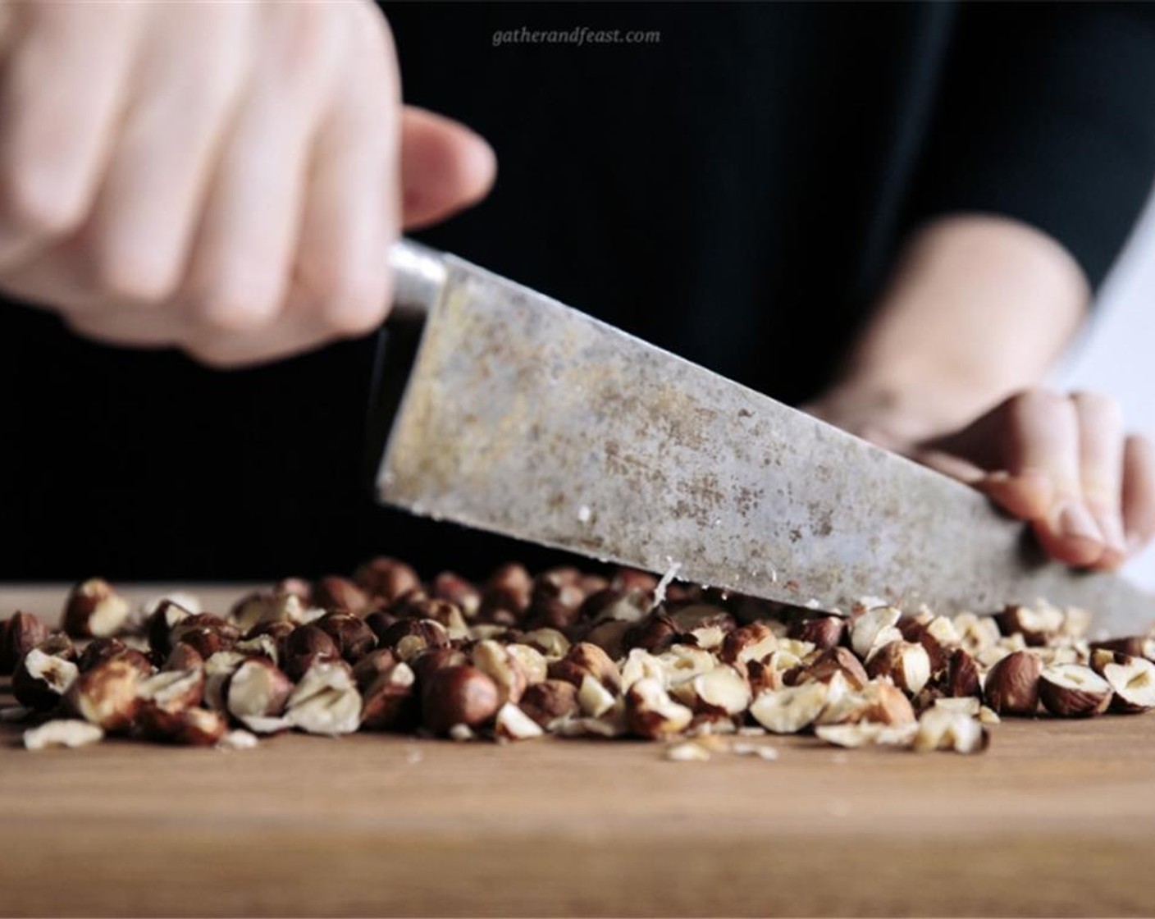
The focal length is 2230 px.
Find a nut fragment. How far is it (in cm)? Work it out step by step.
Position in the image: (184, 726)
Edge pixels: (140, 720), (228, 729)
Size in the image = sqrt((228 - 140)**2 + (729 - 720)**2) = 88 px
Actual size ~ 1.6 cm
Distance = focal length * actual size / size in the image = 2230 * 1.6 / 88 = 40.5 cm
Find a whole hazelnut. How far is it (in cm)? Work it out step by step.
Position in the image: (458, 698)
Edge pixels: (422, 706), (498, 690)
Size in the image = sqrt((498 - 422)**2 + (706 - 690)**2) = 78 px
Actual size ~ 1.5 cm
Distance = focal length * actual size / size in the image = 2230 * 1.5 / 78 = 42.9 cm
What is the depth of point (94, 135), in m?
0.368
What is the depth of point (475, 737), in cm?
42.6
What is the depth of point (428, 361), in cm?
42.3
